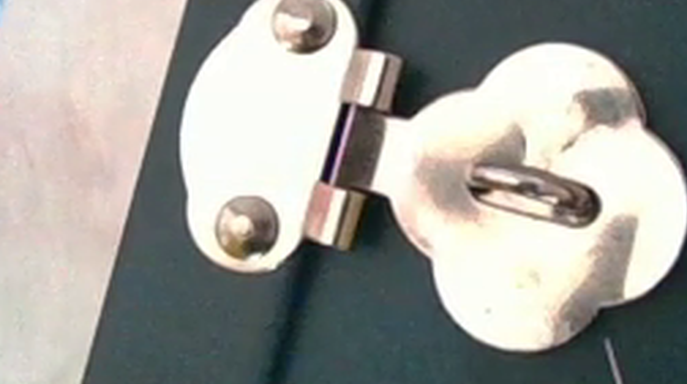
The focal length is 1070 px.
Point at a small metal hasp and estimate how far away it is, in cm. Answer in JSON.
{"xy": [538, 192], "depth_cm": 8.3}
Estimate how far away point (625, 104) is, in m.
0.08
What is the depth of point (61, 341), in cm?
39.0
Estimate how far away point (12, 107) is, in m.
0.47
